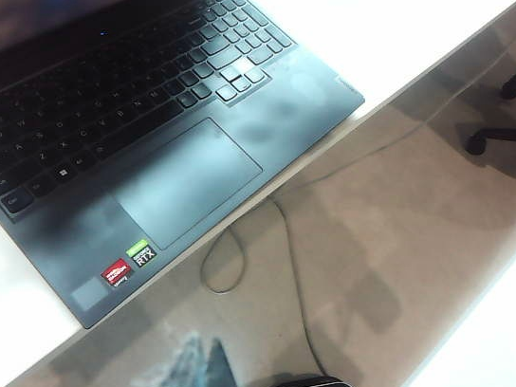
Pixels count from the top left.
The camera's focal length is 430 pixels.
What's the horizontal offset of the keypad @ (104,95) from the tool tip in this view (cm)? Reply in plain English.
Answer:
To line the gripper up with the keypad @ (104,95), it needs to move 12.3 centimeters to the left.
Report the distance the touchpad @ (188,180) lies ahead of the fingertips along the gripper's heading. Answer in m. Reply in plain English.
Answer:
Looking down the gripper's axis, the fingertips are behind the touchpad @ (188,180) by 0.262 meters.
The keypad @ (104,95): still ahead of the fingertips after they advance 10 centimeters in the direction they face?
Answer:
Yes
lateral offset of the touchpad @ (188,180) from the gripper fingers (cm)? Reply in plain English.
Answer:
The horizontal offset in the image from the tool tip to the touchpad @ (188,180) is 4.3 centimeters to the left.
